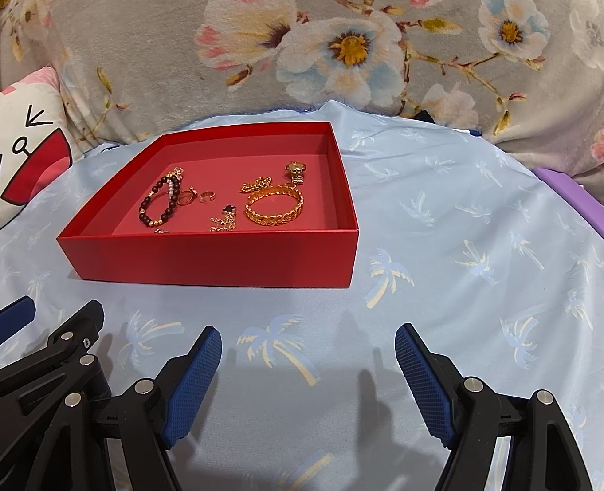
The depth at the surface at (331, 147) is 304 mm.
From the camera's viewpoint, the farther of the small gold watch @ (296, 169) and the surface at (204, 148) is the surface at (204, 148).
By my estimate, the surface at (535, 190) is 322 mm from the camera.
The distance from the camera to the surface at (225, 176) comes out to 323 mm.
